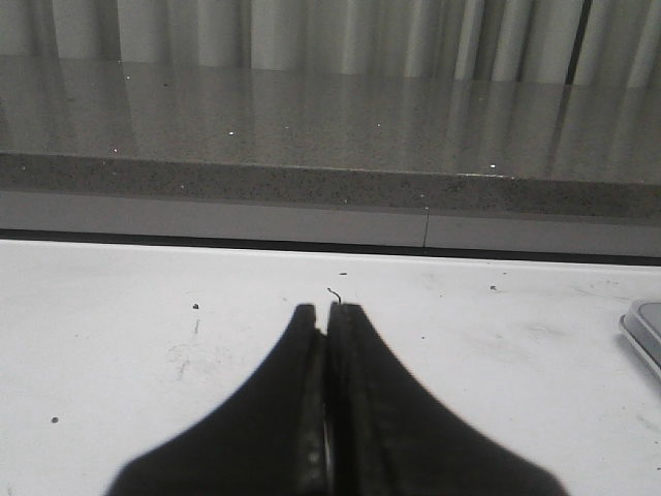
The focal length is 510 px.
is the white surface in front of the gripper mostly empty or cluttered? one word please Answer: empty
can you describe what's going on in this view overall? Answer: a dark, blurry gripper points out over a scuffed white surface with a few small dark marks on it. behind that there's a speckled grey-brown slab with a pale, ridged backdrop beyond it. part of a grey object pokes in at the right edge.
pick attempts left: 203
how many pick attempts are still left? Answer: there are 203 pick attempts left.
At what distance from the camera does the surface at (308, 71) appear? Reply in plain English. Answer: About 108.0 cm from the camera.
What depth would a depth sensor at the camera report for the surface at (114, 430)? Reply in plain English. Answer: I'd say 31.6 cm.
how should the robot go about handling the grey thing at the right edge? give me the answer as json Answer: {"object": "grey object at the right edge", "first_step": "turn the camera right to see all of it", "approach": "move in slowly from above", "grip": "gentle until its shape and weight are clear"}
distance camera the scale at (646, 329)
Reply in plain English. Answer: Around 37.9 cm.
